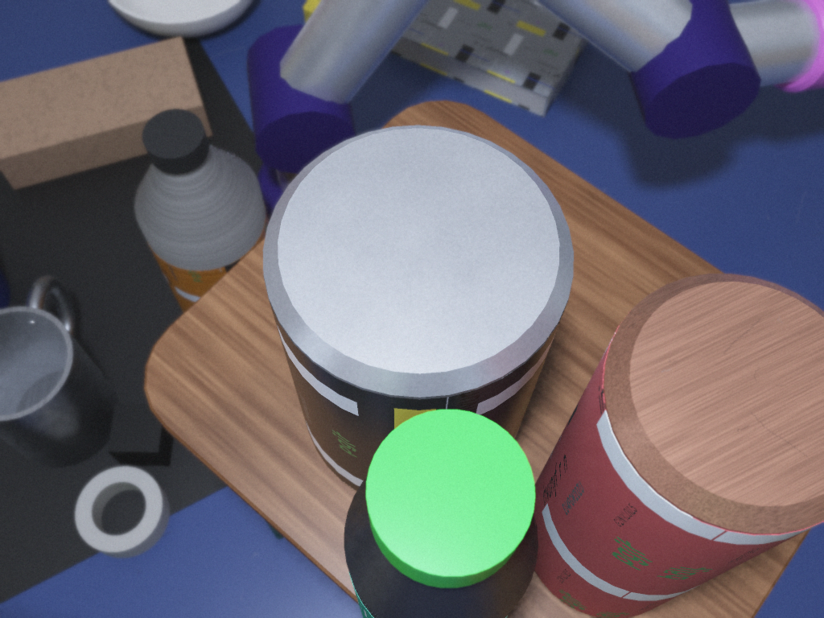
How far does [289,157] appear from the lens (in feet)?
1.734

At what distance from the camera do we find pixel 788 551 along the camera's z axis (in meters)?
0.285

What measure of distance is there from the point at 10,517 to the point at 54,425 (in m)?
0.086

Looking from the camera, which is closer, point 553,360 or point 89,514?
point 553,360

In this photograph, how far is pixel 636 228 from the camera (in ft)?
1.109

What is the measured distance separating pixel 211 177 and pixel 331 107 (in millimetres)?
89

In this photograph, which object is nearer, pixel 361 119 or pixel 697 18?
pixel 697 18

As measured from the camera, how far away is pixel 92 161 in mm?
645

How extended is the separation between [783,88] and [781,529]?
0.408 metres

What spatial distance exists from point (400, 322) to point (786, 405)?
0.081 m

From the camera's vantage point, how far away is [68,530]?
1.763ft

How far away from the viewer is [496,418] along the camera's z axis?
0.741ft

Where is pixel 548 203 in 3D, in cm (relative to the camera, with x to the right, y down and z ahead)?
(3.3, -2.5, 21.2)

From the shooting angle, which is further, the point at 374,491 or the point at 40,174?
the point at 40,174

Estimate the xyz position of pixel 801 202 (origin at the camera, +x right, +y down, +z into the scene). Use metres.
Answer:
(0.285, -0.078, 0.647)

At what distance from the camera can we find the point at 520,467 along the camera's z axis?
159 mm

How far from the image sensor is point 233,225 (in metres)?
0.469
